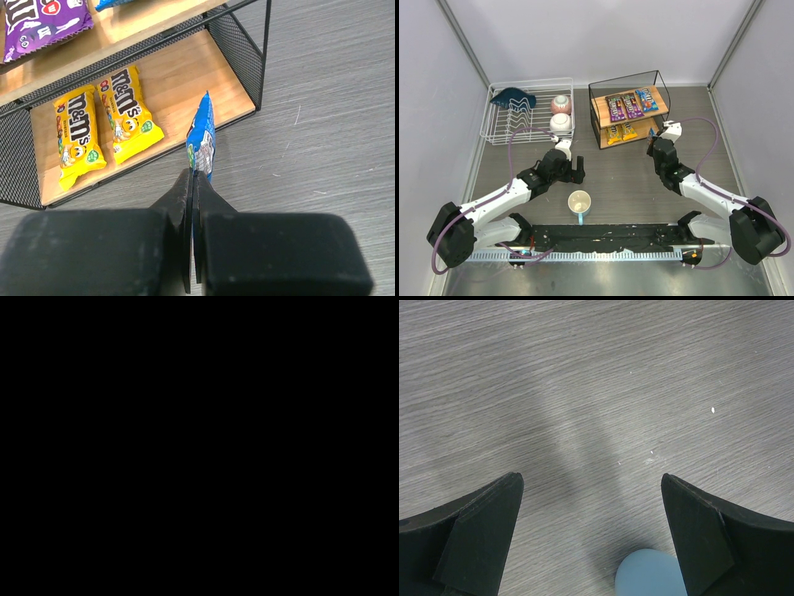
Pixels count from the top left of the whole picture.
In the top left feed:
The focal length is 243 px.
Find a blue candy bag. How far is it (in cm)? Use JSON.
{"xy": [201, 138], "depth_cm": 15.6}
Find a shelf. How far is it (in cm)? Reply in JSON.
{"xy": [185, 80], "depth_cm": 31.9}
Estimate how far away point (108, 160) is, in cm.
29.4
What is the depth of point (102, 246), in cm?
3.1
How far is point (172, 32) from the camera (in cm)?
15.8
